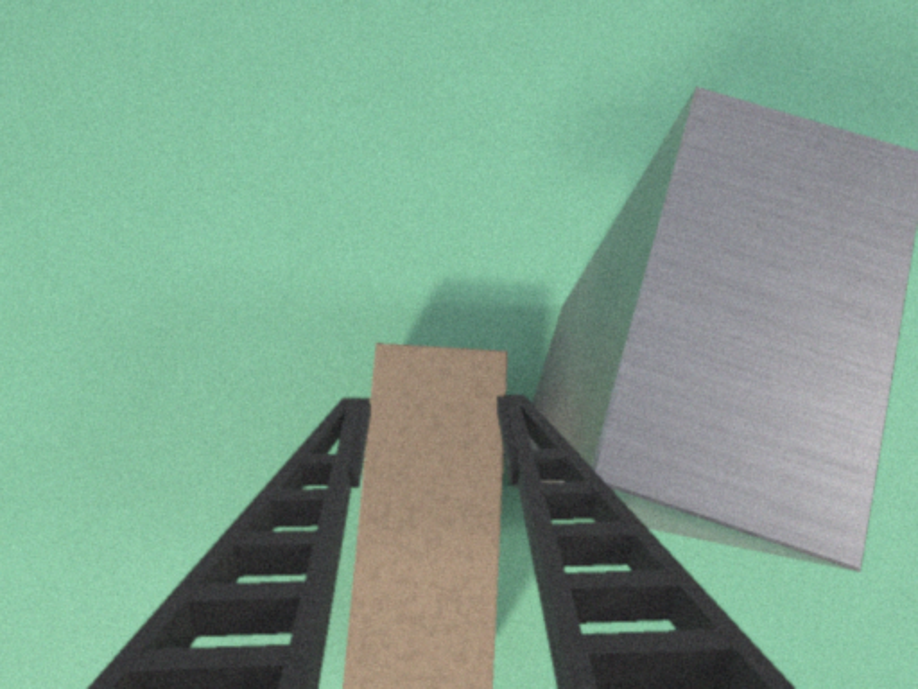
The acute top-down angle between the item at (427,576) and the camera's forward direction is 0°.
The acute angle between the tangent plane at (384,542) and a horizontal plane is 0°.
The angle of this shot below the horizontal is 76°.
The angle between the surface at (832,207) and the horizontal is 0°.
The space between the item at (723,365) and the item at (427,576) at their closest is 0.7 centimeters.
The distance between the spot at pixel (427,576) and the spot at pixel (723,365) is 15.3 centimeters.
